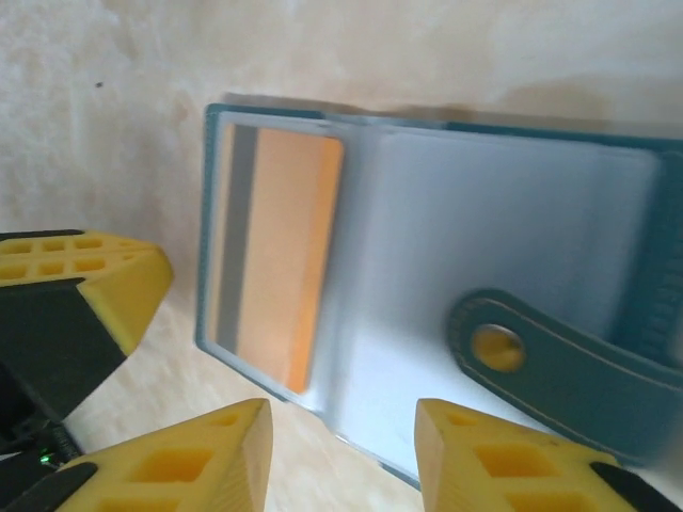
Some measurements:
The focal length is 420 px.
- For the surface at (422,108) and the surface at (147,95), which is farther from the camera?
- The surface at (147,95)
- Is the surface at (35,460) in excess of 420 mm from the lens? Reply YES or NO.
- NO
- How far apart, point to point, are the surface at (512,322) and the surface at (521,154) in mm?
- 38 mm
- Distance between the surface at (35,460) and the surface at (343,300) please
Measure in mm.
- 326 mm
- Distance, the surface at (422,108) to the surface at (147,95) in mm?
- 152 mm
- The surface at (512,322) — depth in mm?
- 92 mm
- Depth reading at the surface at (343,300) in mm?
- 133 mm
